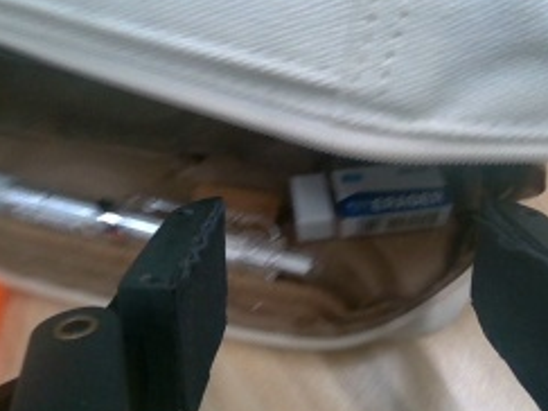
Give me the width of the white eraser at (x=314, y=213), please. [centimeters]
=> 1.1 cm
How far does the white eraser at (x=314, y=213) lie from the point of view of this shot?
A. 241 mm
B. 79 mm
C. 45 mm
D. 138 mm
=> D. 138 mm
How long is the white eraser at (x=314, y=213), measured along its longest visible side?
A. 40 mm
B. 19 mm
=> B. 19 mm
